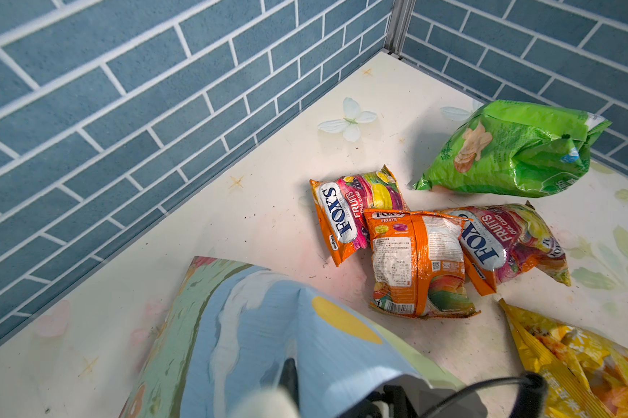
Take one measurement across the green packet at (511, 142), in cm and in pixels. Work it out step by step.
Actual size: about 11.9 cm
Edge pixels: (508, 195), (514, 101)
Size in the image = sqrt((514 - 508)^2 + (195 - 101)^2) = 94 px
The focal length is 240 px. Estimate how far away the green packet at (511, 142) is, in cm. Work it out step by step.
Distance from the camera = focal length * actual size / size in the image = 240 * 11.9 / 94 = 30.4 cm
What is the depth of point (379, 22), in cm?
54.6
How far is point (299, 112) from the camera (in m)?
0.537
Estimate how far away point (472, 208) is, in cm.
35.0
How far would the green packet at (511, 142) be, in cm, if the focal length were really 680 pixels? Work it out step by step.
Distance from the camera = focal length * actual size / size in the image = 680 * 11.9 / 94 = 86.1 cm
